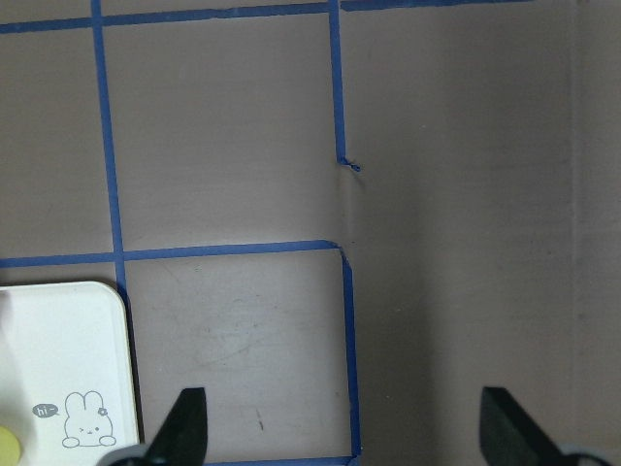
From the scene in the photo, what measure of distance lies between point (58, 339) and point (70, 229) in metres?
0.119

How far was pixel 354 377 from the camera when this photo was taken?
485 millimetres

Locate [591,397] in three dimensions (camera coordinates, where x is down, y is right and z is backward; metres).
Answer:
(0.176, 0.302, -0.486)

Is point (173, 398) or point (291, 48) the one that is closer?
point (291, 48)

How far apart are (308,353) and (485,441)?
1.154 feet

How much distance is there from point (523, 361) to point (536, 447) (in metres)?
0.417

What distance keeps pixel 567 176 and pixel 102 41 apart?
0.497 m

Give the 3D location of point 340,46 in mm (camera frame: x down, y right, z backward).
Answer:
(-191, 28, -456)

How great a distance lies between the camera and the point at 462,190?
0.468 metres

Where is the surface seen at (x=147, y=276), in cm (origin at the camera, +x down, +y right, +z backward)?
(4.4, -17.5, -47.7)

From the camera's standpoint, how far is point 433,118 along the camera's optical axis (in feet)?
1.514

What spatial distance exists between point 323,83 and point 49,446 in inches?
19.36

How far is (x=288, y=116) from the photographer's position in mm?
462

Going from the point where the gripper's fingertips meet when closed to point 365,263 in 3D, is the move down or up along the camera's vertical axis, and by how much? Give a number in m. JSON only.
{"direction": "up", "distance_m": 0.027}

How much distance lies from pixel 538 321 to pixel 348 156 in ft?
0.877

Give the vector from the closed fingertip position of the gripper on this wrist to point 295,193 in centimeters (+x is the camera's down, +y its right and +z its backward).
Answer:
(-10.0, -3.1, -30.9)

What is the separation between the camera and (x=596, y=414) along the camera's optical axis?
1.600ft

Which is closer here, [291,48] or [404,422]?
[291,48]

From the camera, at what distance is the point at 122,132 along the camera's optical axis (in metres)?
0.465

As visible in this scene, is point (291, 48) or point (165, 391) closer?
point (291, 48)

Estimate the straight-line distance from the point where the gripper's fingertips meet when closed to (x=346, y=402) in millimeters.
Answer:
351

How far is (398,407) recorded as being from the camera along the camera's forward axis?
1.601 feet

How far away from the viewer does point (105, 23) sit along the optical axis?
1.494 ft

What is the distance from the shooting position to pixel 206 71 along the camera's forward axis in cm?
45.9

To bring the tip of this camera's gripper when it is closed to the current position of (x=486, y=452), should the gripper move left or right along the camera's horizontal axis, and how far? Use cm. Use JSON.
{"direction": "right", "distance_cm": 4.2}
